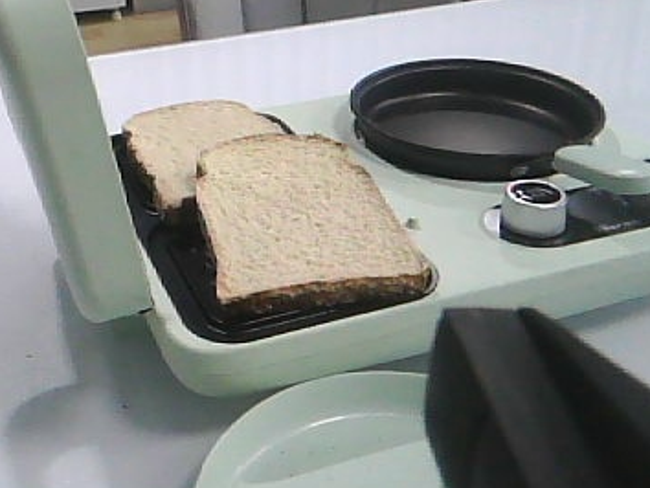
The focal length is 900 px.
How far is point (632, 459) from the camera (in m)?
0.077
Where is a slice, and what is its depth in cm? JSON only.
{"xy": [302, 228], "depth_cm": 47.7}
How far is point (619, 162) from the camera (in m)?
0.487
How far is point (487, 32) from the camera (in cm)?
97.7
